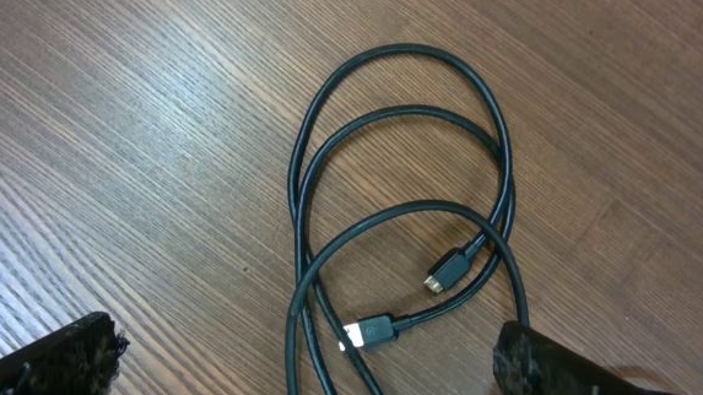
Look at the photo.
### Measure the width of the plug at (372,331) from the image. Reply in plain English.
About 0.6 inches.

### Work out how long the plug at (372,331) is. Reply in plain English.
Maybe 1.0 inches.

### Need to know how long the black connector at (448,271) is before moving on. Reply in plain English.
1.1 inches, roughly.

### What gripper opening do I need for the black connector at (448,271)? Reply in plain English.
About 0.6 inches.

